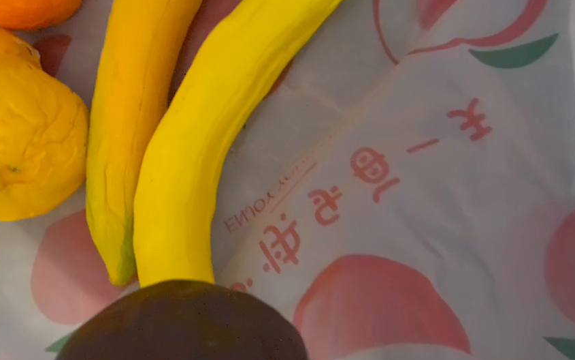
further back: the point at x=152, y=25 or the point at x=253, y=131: point at x=253, y=131
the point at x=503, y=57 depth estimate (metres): 0.194
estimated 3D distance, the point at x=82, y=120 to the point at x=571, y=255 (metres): 0.185
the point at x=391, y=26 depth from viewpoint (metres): 0.198
